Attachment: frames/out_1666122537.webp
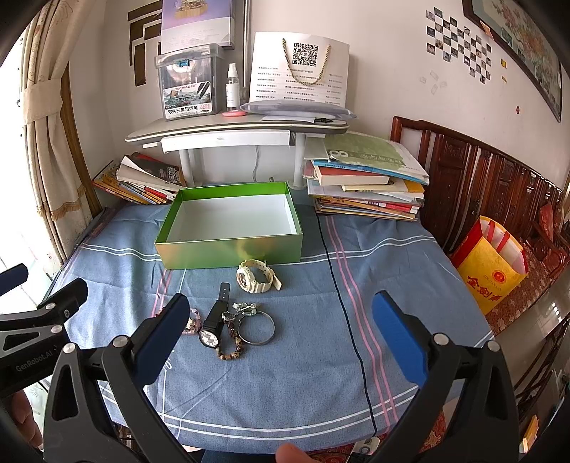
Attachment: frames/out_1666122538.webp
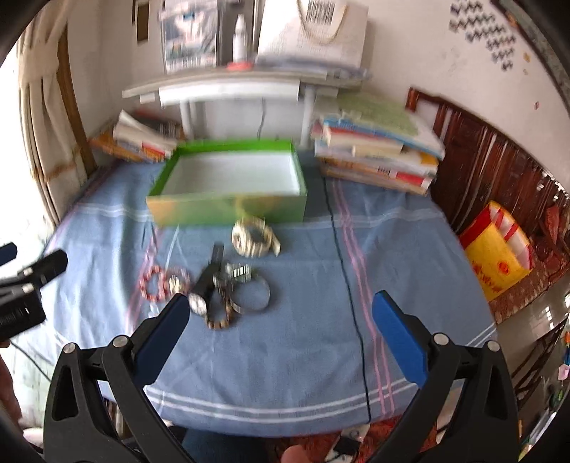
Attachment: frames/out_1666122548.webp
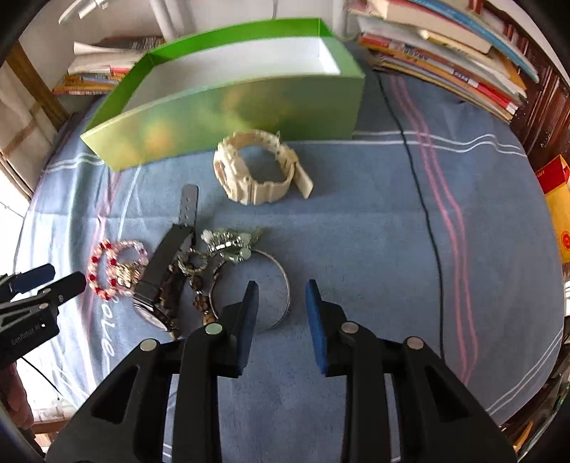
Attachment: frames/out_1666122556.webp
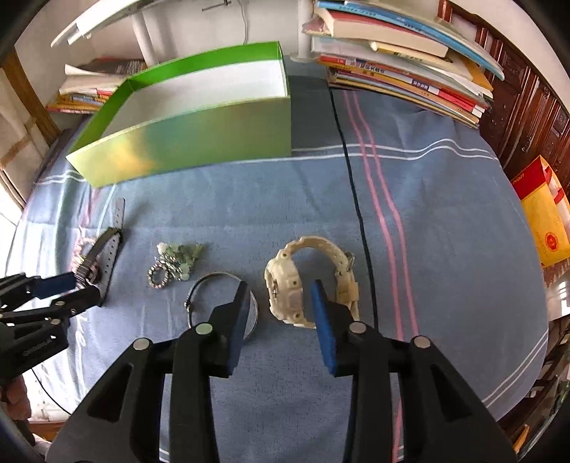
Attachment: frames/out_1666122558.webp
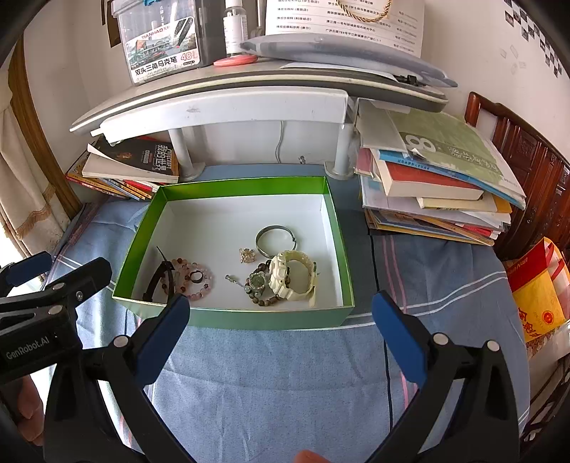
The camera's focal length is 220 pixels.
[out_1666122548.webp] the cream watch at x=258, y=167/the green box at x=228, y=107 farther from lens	the cream watch
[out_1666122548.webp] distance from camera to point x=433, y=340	12.2cm
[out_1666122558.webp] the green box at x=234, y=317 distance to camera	20.4cm
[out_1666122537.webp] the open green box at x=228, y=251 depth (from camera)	38.2cm
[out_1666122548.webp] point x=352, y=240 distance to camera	15.6cm
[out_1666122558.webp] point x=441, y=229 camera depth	30.4cm
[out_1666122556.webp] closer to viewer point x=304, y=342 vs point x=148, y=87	point x=304, y=342
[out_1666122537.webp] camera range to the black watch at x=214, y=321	29.0cm
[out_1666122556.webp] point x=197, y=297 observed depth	16.0cm
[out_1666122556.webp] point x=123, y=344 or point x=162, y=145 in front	point x=123, y=344
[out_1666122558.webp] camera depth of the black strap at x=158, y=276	27.8cm
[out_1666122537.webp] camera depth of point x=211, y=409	20.9cm
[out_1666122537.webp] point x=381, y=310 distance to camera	9.7cm
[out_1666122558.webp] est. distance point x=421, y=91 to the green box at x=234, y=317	27.6cm
